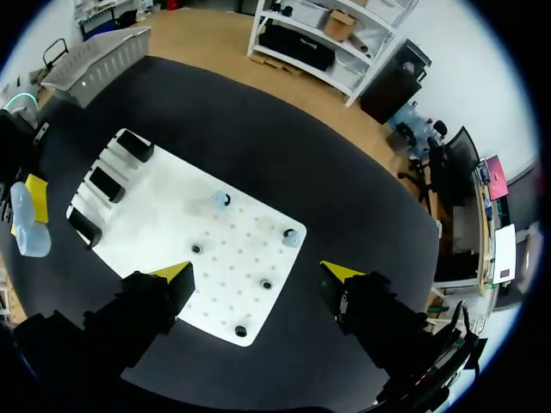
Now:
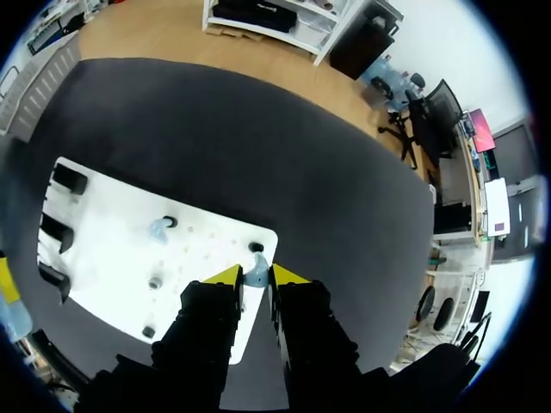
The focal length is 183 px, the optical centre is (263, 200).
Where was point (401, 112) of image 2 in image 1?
[422, 159]
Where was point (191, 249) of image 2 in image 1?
[237, 226]
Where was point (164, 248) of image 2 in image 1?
[213, 220]
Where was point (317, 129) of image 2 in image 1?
[345, 157]
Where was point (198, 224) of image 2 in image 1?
[247, 207]
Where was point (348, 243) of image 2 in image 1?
[360, 252]
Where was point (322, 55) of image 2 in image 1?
[354, 97]
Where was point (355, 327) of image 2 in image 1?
hidden
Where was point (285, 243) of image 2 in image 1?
[311, 238]
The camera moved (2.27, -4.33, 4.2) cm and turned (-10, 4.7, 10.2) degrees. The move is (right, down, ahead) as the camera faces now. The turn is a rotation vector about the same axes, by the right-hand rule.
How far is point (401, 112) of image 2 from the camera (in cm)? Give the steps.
In image 1: (422, 159)
Lens distortion: too large to triangulate
Depth ~ 127.8 cm
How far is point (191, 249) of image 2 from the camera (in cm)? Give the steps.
In image 1: (237, 226)
Lens distortion: too large to triangulate
Depth ~ 15.0 cm
